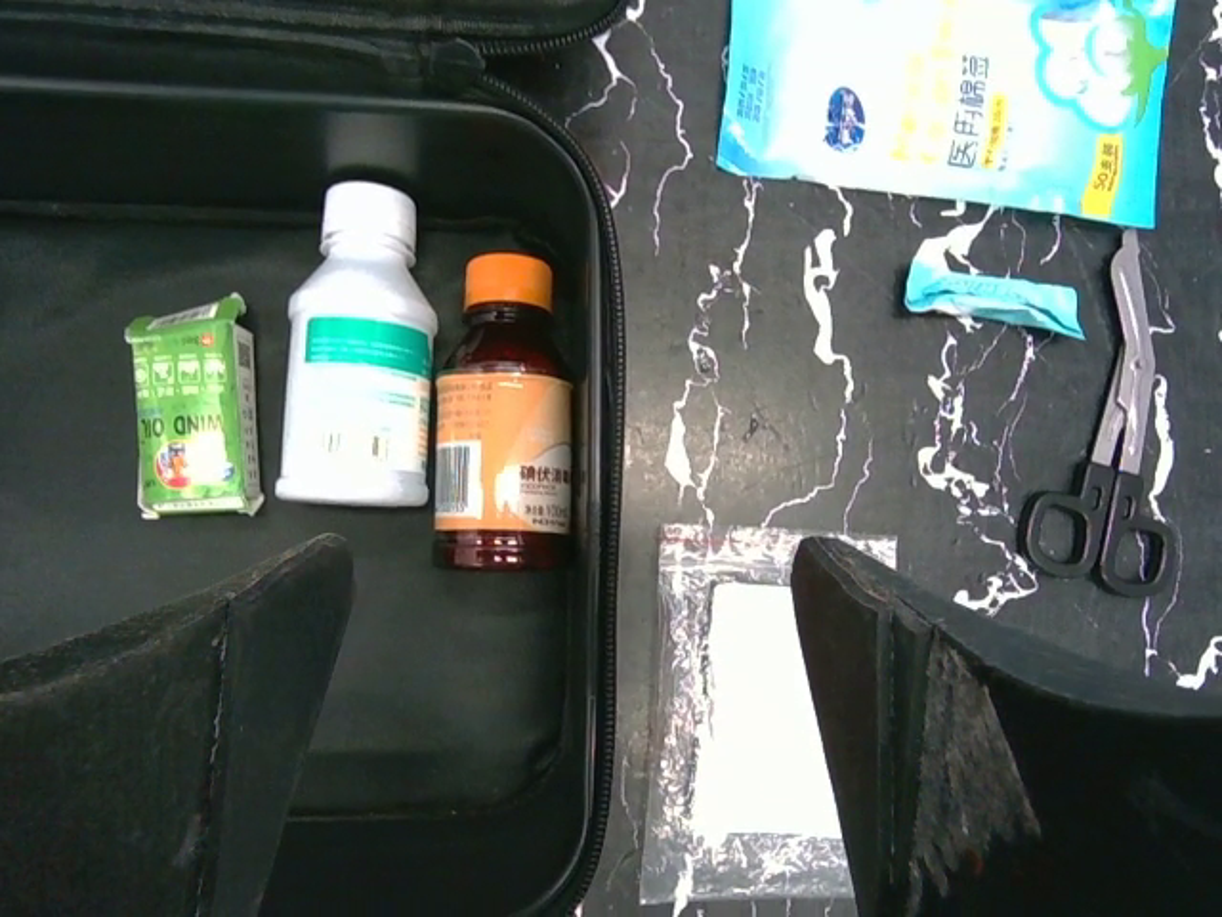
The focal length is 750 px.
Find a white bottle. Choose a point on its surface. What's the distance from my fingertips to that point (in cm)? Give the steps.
Where the fingertips would meet: at (571, 550), depth ≈ 14.9 cm
White bottle: at (363, 319), depth ≈ 22.3 cm
Forward = object depth − fingertip depth = 22.3 − 14.9 = 7.4 cm
Right of the fingertips ≈ -6.6 cm
Down from the fingertips ≈ -6.0 cm
Distance = √(forward² + right² + down²) = √(7.4² + (-6.6)² + (-6.0)²) = 11.6 cm
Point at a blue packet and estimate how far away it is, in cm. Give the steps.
Pixel: (1012, 104)
Opposite edges: (729, 74), (1160, 114)
Size in the image = √((1160 − 729)² + (114 − 74)²) = 433 px
Actual size ≈ 17.5 cm
Distance = focal length × actual size ÷ size in the image = 750 × 17.5 ÷ 433 = 30.3 cm
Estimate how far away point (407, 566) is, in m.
0.261
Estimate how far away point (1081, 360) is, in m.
0.299
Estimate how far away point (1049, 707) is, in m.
0.065
